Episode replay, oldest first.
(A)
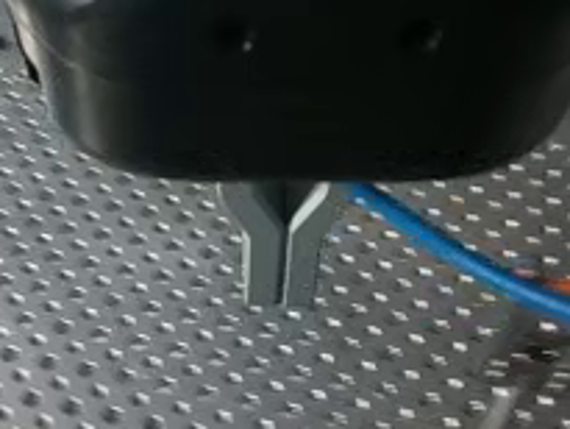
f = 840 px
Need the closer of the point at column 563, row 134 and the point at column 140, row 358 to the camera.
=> The point at column 140, row 358 is closest.
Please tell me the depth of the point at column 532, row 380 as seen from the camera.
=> Estimated at 277 millimeters.
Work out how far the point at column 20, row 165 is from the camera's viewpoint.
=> I'd estimate 478 millimeters.
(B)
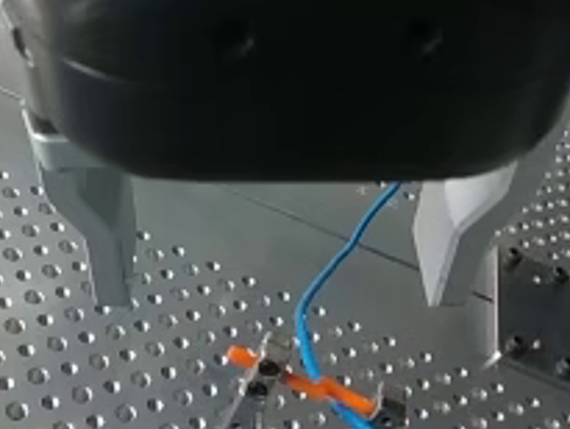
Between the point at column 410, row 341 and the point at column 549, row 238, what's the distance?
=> They're about 177 millimeters apart.
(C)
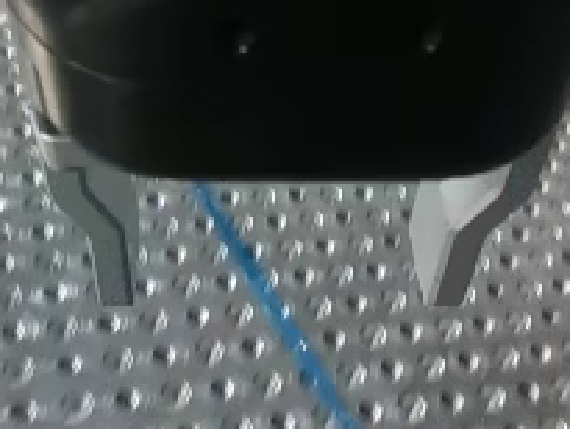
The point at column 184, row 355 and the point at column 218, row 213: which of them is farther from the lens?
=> The point at column 218, row 213 is farther.
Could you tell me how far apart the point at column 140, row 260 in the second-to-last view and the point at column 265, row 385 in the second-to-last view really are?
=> About 257 millimeters.
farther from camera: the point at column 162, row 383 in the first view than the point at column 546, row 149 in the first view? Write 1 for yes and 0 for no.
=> 0
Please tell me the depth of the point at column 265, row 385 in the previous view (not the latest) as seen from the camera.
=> 172 millimeters or so.
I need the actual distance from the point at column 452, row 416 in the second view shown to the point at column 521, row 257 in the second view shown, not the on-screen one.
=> That's roughly 149 millimeters.
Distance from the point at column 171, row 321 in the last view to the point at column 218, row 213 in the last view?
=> Best guess: 59 millimeters.
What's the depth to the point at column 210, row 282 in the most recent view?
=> Around 275 millimeters.
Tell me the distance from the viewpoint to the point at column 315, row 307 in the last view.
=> Roughly 281 millimeters.
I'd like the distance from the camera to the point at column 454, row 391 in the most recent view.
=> The depth is 265 millimeters.
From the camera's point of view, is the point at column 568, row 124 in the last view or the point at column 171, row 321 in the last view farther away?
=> My answer is the point at column 568, row 124 in the last view.
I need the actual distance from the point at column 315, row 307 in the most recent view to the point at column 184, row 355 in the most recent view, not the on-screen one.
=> Straight line: 53 millimeters.
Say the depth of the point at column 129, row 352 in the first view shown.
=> The point at column 129, row 352 in the first view shown sits about 404 millimeters away.
